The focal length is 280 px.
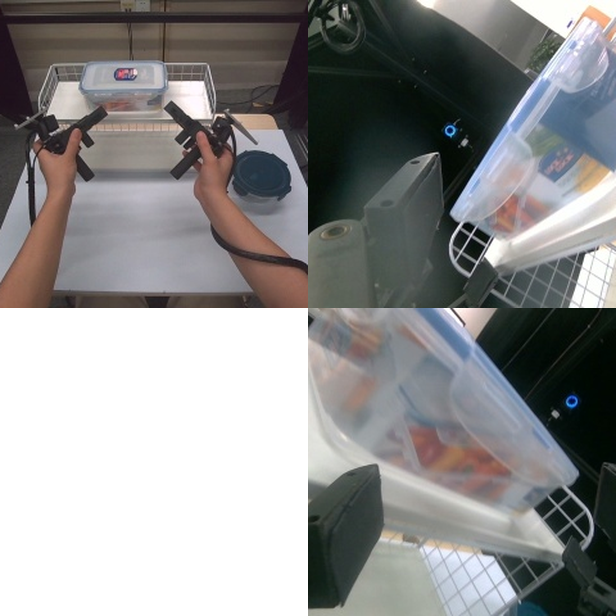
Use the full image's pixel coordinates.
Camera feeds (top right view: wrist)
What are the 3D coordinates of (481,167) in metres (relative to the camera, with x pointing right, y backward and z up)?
(0.015, -0.196, -0.009)

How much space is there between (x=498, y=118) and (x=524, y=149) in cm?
130.7

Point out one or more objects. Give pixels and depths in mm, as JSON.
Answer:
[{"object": "box", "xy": [563, 148], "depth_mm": 147}]

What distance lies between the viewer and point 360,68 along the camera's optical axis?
1539 mm

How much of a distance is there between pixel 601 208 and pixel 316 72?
1586 millimetres

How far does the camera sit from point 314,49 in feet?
4.963

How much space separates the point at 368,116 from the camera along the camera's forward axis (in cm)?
148.2

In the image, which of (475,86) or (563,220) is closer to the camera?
(563,220)

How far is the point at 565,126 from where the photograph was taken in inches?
5.66

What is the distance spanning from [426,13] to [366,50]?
389 millimetres

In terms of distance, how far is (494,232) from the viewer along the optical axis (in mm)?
266

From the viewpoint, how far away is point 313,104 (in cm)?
143.9

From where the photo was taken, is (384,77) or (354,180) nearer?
(354,180)

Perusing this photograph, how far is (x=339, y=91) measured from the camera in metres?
1.488

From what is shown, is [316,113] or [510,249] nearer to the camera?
[510,249]

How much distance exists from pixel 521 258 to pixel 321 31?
1627 mm

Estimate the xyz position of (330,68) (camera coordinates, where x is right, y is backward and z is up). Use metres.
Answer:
(-0.635, -1.489, 0.420)

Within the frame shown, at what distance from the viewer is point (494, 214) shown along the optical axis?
0.236 m
